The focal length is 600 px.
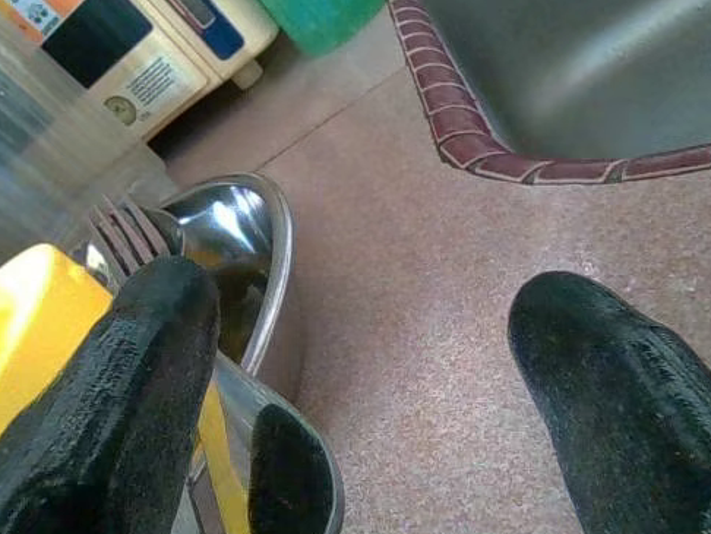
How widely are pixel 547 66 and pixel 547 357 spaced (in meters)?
0.346

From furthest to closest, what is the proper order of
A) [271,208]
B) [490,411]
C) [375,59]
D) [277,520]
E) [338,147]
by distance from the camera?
[375,59] > [338,147] > [271,208] > [490,411] > [277,520]

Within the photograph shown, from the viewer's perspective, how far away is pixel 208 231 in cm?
20.0

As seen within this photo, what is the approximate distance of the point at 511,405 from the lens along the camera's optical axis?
0.360ft

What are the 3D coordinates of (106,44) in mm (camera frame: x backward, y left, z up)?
(-310, 137, 122)

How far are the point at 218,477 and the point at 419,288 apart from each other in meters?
0.070

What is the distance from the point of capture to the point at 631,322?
8.1 centimetres

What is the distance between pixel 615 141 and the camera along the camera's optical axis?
14.08 inches

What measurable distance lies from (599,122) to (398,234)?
0.266 m

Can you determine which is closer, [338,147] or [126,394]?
[126,394]

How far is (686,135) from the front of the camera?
33.3 cm

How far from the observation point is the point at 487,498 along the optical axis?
10.2cm

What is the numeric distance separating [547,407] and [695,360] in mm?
28

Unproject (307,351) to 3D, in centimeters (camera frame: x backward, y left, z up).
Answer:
(-15.7, 1.3, -2.3)

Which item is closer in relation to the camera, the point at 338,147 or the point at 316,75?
the point at 338,147

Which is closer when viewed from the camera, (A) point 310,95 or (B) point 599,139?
(A) point 310,95

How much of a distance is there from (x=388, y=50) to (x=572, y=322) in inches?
8.23

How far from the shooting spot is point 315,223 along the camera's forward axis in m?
0.200

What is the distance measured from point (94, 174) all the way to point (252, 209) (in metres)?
0.122

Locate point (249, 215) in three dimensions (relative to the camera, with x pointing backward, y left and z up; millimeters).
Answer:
(-187, 35, 16)

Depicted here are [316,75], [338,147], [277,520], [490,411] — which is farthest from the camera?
[316,75]

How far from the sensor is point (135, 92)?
0.328 metres

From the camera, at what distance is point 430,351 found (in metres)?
0.131
